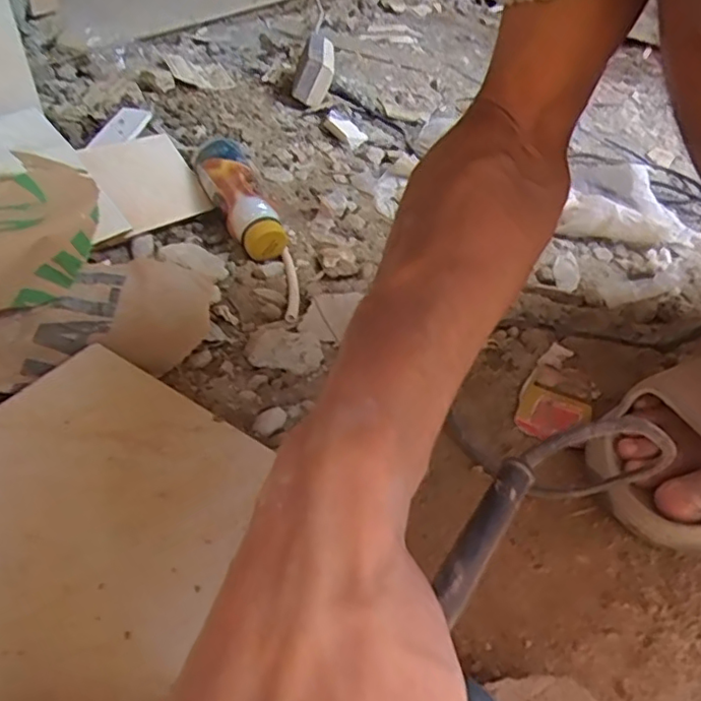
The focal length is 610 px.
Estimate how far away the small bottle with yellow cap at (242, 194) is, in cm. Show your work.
Edges: (208, 140), (271, 260)
Real size ≈ 13.4 cm
Size in the image = √((271 − 208)² + (260 − 140)²) = 136 px
Depth = focal length × real size / size in the image = 610 × 13.4 / 136 = 60.1 cm
